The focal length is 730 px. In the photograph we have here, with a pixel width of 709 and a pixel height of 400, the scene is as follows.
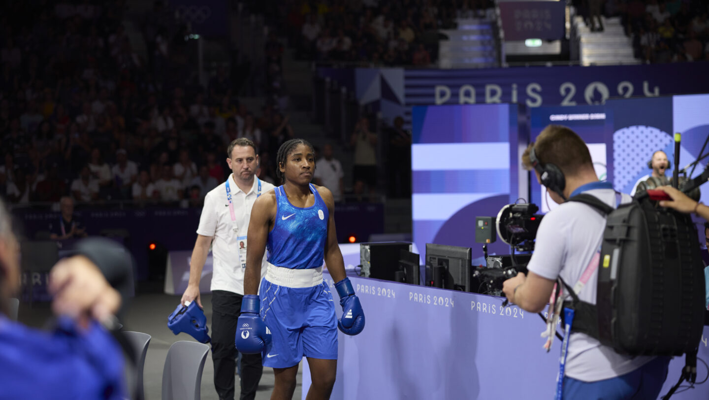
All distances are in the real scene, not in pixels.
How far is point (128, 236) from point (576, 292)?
10947 millimetres

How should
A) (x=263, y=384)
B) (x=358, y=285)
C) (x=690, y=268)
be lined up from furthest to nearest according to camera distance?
(x=263, y=384) → (x=358, y=285) → (x=690, y=268)

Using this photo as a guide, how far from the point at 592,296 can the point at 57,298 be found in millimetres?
1970

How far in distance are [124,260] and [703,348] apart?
3.01 metres

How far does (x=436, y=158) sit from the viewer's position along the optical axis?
32.2ft

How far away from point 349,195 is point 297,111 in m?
4.08

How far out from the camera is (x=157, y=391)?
21.1 ft

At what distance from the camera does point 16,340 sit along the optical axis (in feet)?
4.07

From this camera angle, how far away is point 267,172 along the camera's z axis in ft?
45.9

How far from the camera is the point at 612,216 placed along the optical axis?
265 centimetres

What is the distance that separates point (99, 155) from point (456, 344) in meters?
10.3

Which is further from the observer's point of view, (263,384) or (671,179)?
(263,384)

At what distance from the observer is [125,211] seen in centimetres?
1282

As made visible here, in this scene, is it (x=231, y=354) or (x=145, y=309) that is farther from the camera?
(x=145, y=309)

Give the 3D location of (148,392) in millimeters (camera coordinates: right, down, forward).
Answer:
(-1794, 1678, 6355)

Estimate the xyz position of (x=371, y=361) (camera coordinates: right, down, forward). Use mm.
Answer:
(127, 1171, 5285)

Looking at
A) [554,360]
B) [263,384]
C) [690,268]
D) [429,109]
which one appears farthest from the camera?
[429,109]

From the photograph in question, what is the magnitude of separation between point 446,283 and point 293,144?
59.2 inches

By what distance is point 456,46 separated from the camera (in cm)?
1872

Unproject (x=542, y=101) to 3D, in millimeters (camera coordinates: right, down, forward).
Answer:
(3721, -1941, 14422)

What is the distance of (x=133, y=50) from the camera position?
17.8 meters

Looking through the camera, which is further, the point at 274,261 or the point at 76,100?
the point at 76,100

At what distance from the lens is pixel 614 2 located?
1914 cm
